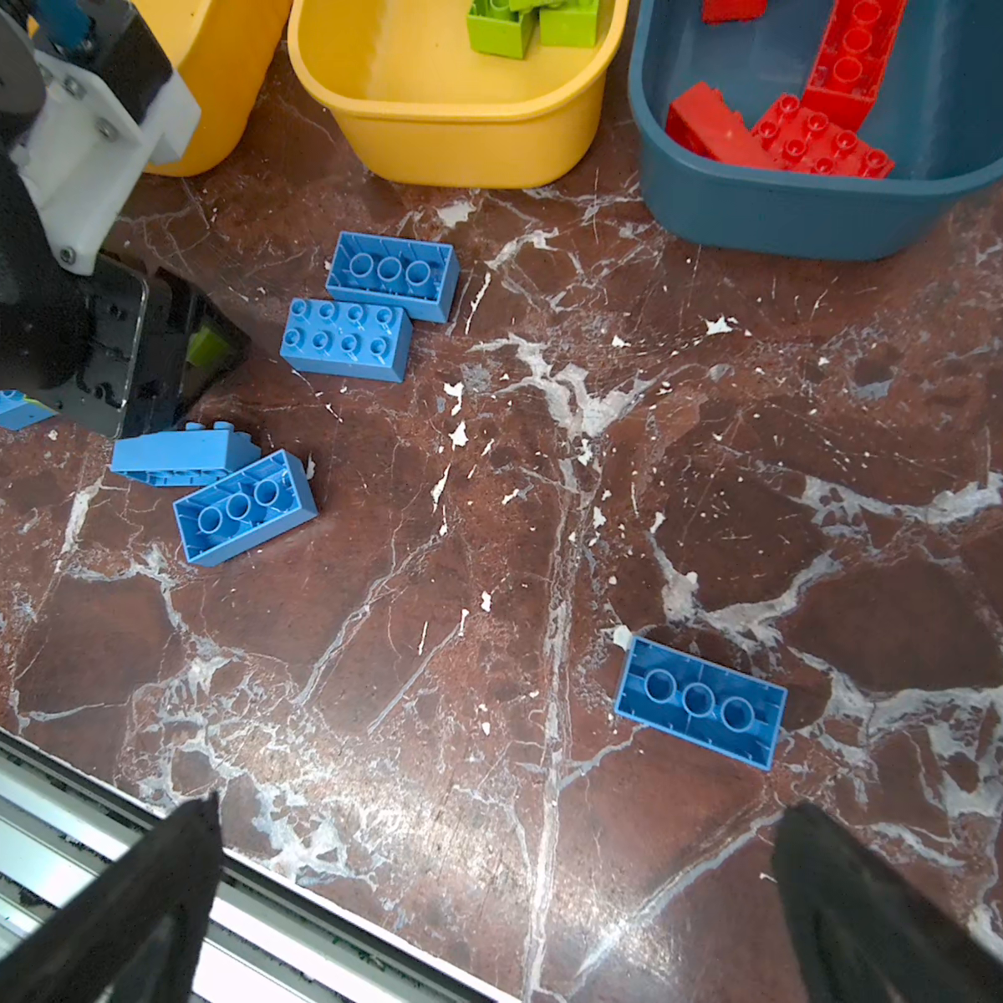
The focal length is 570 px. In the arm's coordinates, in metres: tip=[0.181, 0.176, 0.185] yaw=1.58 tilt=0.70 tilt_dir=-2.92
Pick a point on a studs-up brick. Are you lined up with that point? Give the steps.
Studs-up brick: pixel (340, 339)
Spot straight below the gripper: (549, 705)
Offset right in the picture ≈ -0.101 m
Offset up in the picture ≈ 0.171 m
Picture right, in the arm's axes = (cos(yaw), sin(yaw)) = (cos(1.58), sin(1.58)) = (-0.009, 1.000)
Picture up, in the arm's axes = (-sin(yaw), cos(yaw)) = (-1.000, -0.009)
Move = offset right · picture right + offset up · picture up = -0.101 · (-0.009, 1.000) + 0.171 · (-1.000, -0.009) = (-0.170, -0.103) m
New position = tip + move = (0.181, 0.176) + (-0.170, -0.103) = (0.011, 0.073) m
Distance to move = √((-0.170)² + (-0.103)²) = 0.199 m
Lined up (within 0.02 m)? 0.199 ≥ 0.02, so no
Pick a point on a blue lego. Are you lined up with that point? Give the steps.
Blue lego: pixel (680, 694)
Spot straight below the gripper: (549, 705)
Offset right in the picture ≈ 0.058 m
Offset up in the picture ≈ 0.006 m
Picture right, in the arm's axes = (cos(yaw), sin(yaw)) = (cos(1.58), sin(1.58)) = (-0.009, 1.000)
Picture up, in the arm's axes = (-sin(yaw), cos(yaw)) = (-1.000, -0.009)
Move = offset right · picture right + offset up · picture up = 0.058 · (-0.009, 1.000) + 0.006 · (-1.000, -0.009) = (-0.007, 0.058) m
New position = tip + move = (0.181, 0.176) + (-0.007, 0.058) = (0.174, 0.234) m
Distance to move = √((-0.007)² + 0.058²) = 0.058 m
Lined up (within 0.02 m)? 0.058 ≥ 0.02, so no
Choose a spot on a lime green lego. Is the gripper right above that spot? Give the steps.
Lime green lego: pixel (513, 33)
Spot straight below the gripper: (549, 705)
Offset right in the picture ≈ -0.010 m
Offset up in the picture ≈ 0.335 m
Picture right, in the arm's axes = (cos(yaw), sin(yaw)) = (cos(1.58), sin(1.58)) = (-0.009, 1.000)
Picture up, in the arm's axes = (-sin(yaw), cos(yaw)) = (-1.000, -0.009)
Move = offset right · picture right + offset up · picture up = -0.010 · (-0.009, 1.000) + 0.335 · (-1.000, -0.009) = (-0.335, -0.013) m
New position = tip + move = (0.181, 0.176) + (-0.335, -0.013) = (-0.154, 0.163) m
Distance to move = √((-0.335)² + (-0.013)²) = 0.335 m
Lined up (within 0.02 m)? 0.335 ≥ 0.02, so no
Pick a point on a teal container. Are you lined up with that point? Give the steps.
Teal container: pixel (970, 99)
Spot straight below the gripper: (549, 705)
Offset right in the picture ≈ 0.205 m
Offset up in the picture ≈ 0.261 m
Picture right, in the arm's axes = (cos(yaw), sin(yaw)) = (cos(1.58), sin(1.58)) = (-0.009, 1.000)
Picture up, in the arm's axes = (-sin(yaw), cos(yaw)) = (-1.000, -0.009)
Move = offset right · picture right + offset up · picture up = 0.205 · (-0.009, 1.000) + 0.261 · (-1.000, -0.009) = (-0.263, 0.203) m
New position = tip + move = (0.181, 0.176) + (-0.263, 0.203) = (-0.082, 0.379) m
Distance to move = √((-0.263)² + 0.203²) = 0.332 m
Lined up (within 0.02 m)? 0.332 ≥ 0.02, so no
